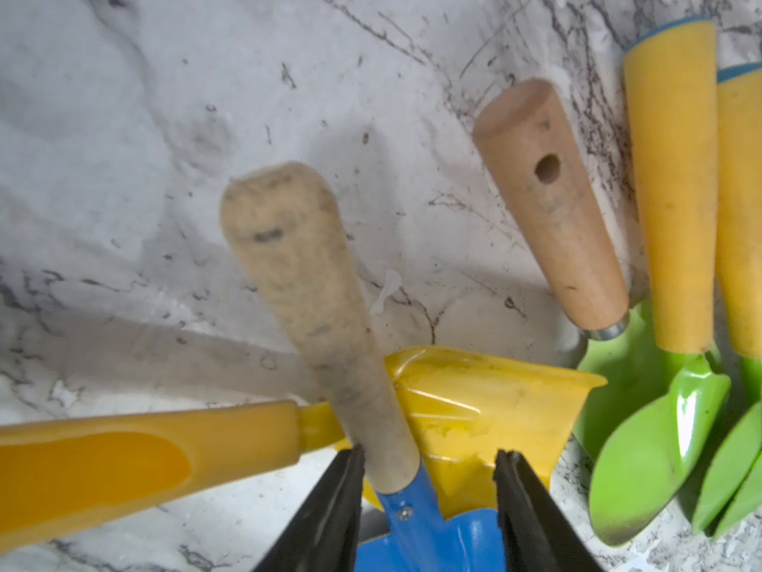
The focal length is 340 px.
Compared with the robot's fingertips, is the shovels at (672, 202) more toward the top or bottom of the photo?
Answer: top
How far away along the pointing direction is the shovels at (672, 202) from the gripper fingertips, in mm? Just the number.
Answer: 49
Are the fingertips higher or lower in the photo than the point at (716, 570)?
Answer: higher
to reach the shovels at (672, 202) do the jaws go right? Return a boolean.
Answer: true
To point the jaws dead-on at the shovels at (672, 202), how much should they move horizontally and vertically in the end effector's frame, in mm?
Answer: 81 to the right, 57 up
